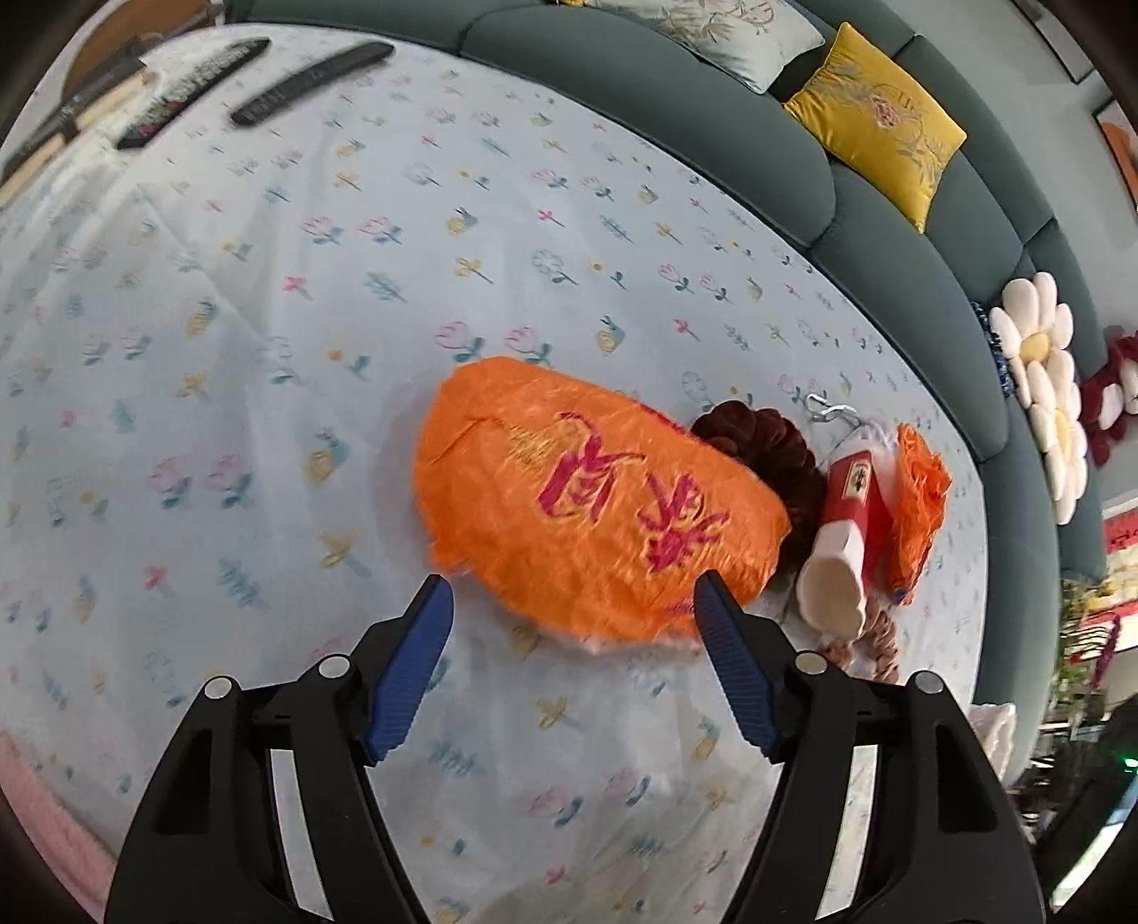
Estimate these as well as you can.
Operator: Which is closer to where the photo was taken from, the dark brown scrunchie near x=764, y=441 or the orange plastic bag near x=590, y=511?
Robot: The orange plastic bag.
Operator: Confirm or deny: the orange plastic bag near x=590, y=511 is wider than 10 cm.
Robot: No.
